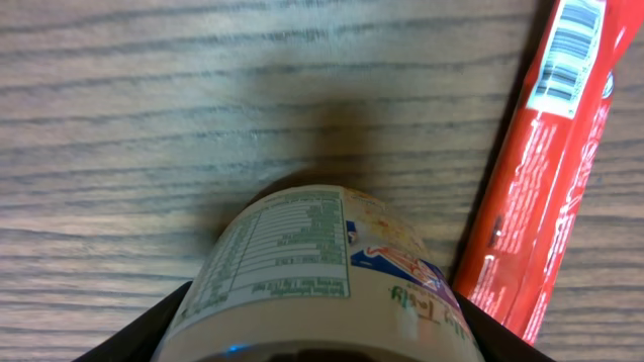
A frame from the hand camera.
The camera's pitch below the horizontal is 76 deg.
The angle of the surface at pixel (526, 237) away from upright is 80 deg.
